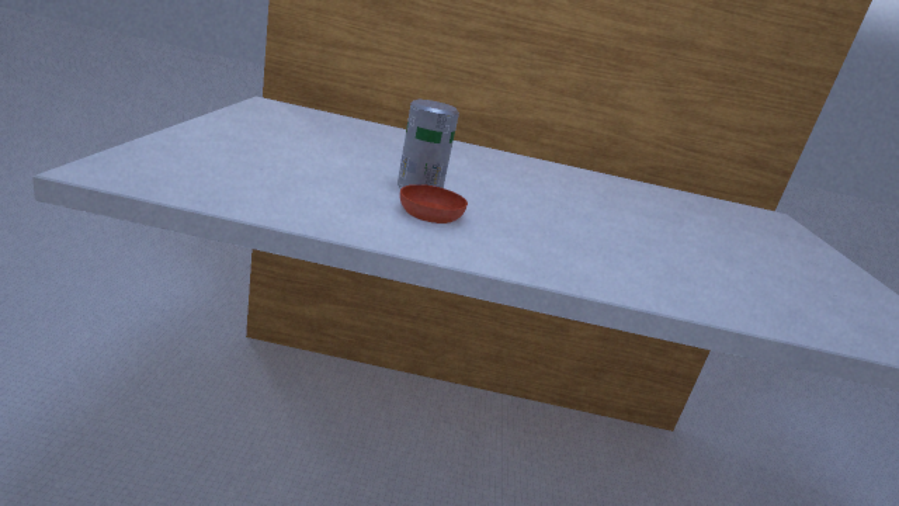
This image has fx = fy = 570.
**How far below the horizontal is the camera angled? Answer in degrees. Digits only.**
24

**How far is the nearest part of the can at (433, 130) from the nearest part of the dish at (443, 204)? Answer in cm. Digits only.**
1.0

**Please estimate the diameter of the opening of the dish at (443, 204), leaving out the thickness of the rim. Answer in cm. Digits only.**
8.4

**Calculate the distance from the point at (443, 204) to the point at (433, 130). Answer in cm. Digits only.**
9.9

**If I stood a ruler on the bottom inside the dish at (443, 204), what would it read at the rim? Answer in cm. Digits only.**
2.0

